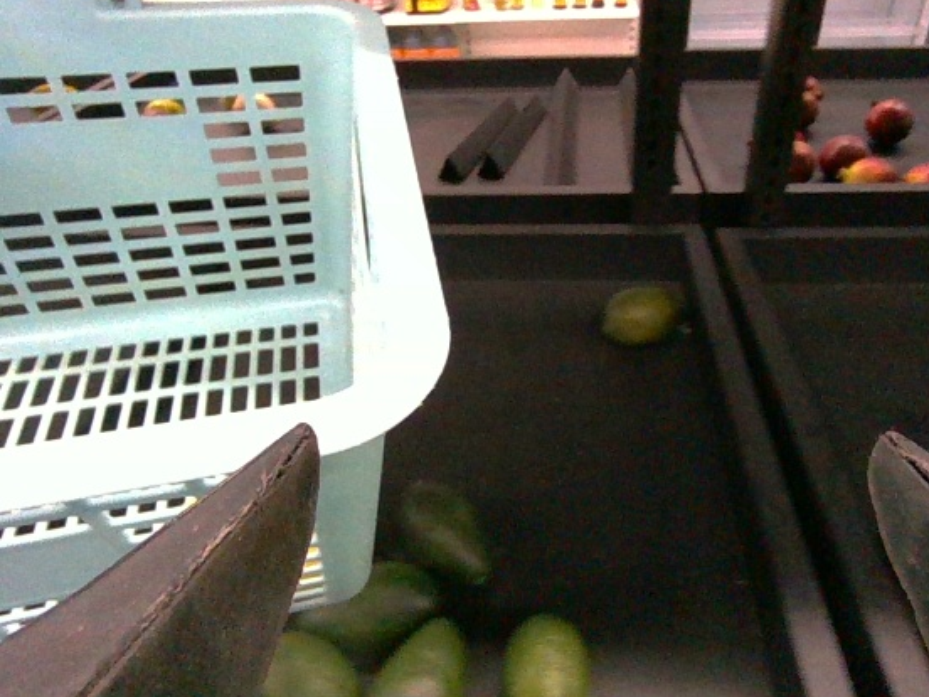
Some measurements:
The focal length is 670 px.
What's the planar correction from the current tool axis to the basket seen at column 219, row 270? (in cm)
Move 21.2 centimetres to the left and 12.5 centimetres down.
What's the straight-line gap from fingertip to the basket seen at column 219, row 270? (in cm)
About 38.8 centimetres straight-line.
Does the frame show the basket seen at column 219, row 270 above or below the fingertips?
The basket seen at column 219, row 270 appears above the fingertips in the frame.
